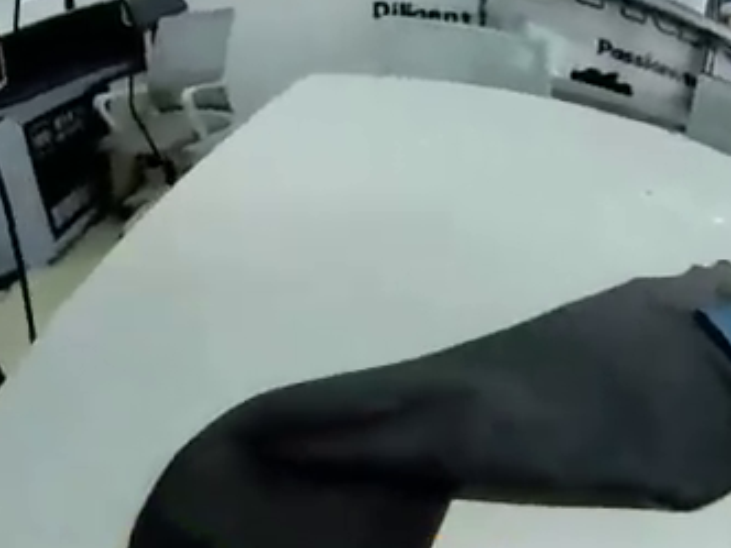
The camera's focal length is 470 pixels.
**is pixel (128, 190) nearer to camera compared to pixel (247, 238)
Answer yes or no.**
No

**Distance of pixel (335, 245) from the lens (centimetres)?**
30 cm

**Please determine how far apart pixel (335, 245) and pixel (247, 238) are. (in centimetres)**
6 cm

